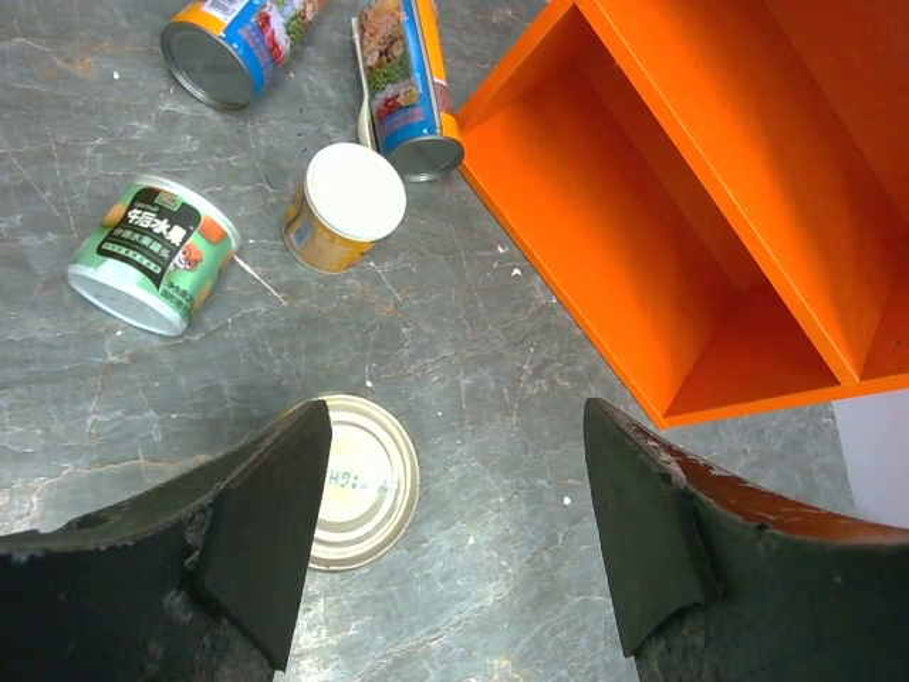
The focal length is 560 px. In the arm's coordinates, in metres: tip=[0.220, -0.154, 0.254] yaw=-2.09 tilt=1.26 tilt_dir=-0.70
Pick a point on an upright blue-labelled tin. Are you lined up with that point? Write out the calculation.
Upright blue-labelled tin: at (354, 482)
Going straight down, the gripper lands at: (262, 482)
Offset right in the picture: about 0.021 m
Offset up in the picture: about -0.006 m
Picture right, in the arm's axes = (cos(yaw), sin(yaw)) = (cos(-2.09), sin(-2.09)) = (-0.496, -0.868)
Picture up, in the arm's axes = (-sin(yaw), cos(yaw)) = (0.868, -0.496)
Move = offset right * picture right + offset up * picture up = 0.021 * (-0.496, -0.868) + (-0.006) * (0.868, -0.496) = (-0.016, -0.015) m
Target = tip + move = (0.220, -0.154) + (-0.016, -0.015) = (0.204, -0.169) m
Length of the move = sqrt((-0.016)^2 + (-0.015)^2) = 0.022 m
Lined up (within 0.02 m)? 0.022 >= 0.02, so no
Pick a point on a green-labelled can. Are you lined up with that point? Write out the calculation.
Green-labelled can: at (154, 255)
Going straight down, the gripper lands at: (262, 482)
Offset right in the picture: about -0.082 m
Offset up in the picture: about 0.109 m
Picture right, in the arm's axes = (cos(yaw), sin(yaw)) = (cos(-2.09), sin(-2.09)) = (-0.496, -0.868)
Picture up, in the arm's axes = (-sin(yaw), cos(yaw)) = (0.868, -0.496)
Move = offset right * picture right + offset up * picture up = -0.082 * (-0.496, -0.868) + 0.109 * (0.868, -0.496) = (0.135, 0.017) m
Target = tip + move = (0.220, -0.154) + (0.135, 0.017) = (0.355, -0.137) m
Length of the move = sqrt(0.135^2 + 0.017^2) = 0.136 m
Lined up (within 0.02 m)? 0.136 >= 0.02, so no
